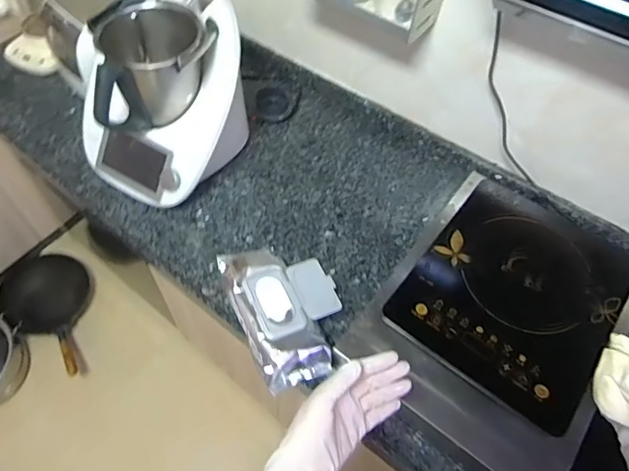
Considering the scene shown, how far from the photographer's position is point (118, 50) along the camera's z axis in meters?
0.792

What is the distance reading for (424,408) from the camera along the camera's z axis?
720 millimetres

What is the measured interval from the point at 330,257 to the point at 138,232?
0.381 metres

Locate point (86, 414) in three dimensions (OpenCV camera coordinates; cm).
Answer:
(-74.3, 58.6, 143.9)

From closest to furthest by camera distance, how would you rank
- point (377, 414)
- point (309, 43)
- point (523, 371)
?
point (377, 414)
point (523, 371)
point (309, 43)

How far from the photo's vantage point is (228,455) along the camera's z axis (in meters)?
1.538

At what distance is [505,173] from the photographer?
0.940 m

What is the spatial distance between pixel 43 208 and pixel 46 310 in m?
0.365

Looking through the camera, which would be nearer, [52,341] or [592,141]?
[592,141]

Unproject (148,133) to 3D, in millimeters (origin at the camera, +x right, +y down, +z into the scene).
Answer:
(-320, -196, 857)

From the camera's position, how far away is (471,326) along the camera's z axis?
27.32 inches

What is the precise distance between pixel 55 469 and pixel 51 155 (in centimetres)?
99.6

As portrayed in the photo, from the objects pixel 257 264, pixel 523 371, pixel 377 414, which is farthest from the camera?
pixel 257 264

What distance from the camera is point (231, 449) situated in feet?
5.071

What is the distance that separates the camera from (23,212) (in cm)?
151.6

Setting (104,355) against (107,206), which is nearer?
(107,206)

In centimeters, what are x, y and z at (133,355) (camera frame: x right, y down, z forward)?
(-63.3, 42.2, 156.0)

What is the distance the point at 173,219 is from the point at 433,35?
0.594 metres

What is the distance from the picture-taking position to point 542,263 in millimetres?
752

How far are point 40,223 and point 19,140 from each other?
2.327 ft

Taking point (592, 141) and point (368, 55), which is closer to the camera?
point (592, 141)

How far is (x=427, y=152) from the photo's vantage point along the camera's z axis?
1.021 metres

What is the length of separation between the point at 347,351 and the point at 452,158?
0.506 metres
